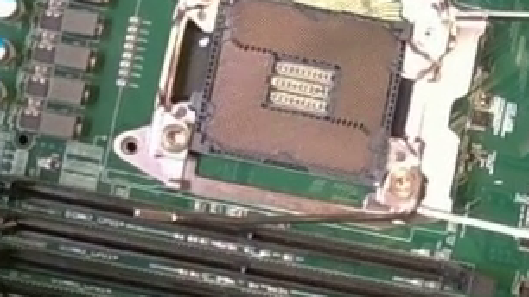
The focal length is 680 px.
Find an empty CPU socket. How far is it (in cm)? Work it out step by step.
Position in the image: (293, 87)
Edge pixels: (210, 69), (397, 104)
Size in the image = √((397 - 210)² + (104 - 69)²) = 190 px
Actual size ≈ 5.9 cm
Depth = focal length · actual size / size in the image = 680 · 5.9 / 190 = 21.1 cm
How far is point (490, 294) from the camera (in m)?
0.19
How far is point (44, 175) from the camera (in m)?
0.21
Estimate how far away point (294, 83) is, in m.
0.21
